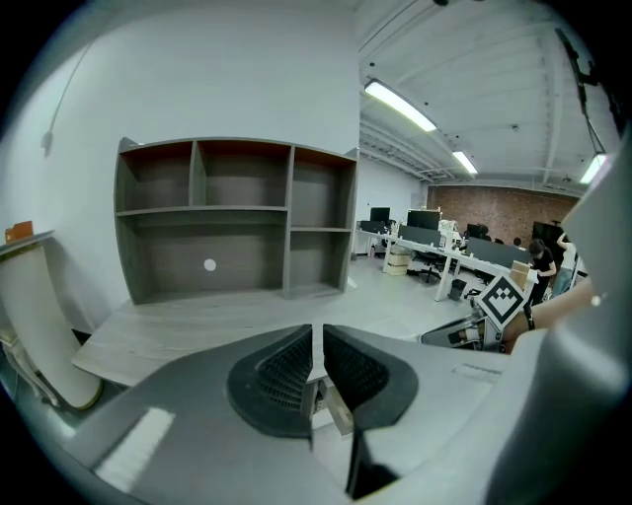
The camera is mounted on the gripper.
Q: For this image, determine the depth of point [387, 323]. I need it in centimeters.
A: 43.9 centimeters from the camera.
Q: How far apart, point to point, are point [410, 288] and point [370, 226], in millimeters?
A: About 1632 millimeters.
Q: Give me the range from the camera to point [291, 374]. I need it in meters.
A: 0.077 meters or so.
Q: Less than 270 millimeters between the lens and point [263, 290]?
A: Nope
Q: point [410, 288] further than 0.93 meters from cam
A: Yep
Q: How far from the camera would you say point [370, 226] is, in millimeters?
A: 3254 millimeters from the camera.
